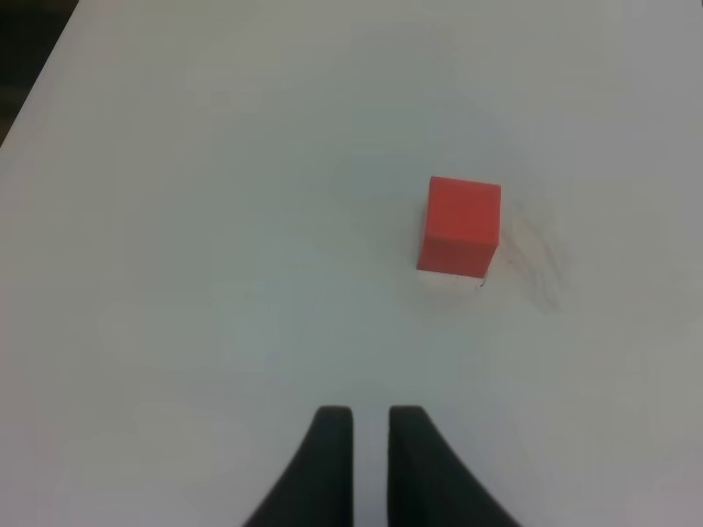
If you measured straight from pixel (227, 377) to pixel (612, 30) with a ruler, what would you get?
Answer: 36.6 centimetres.
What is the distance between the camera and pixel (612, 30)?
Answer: 48.7 centimetres.
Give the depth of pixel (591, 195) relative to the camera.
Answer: 41.4 centimetres.
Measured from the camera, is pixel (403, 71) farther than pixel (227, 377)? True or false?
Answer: True.
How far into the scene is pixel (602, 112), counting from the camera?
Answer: 44.8 centimetres.
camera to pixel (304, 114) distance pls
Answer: 44.6 centimetres.
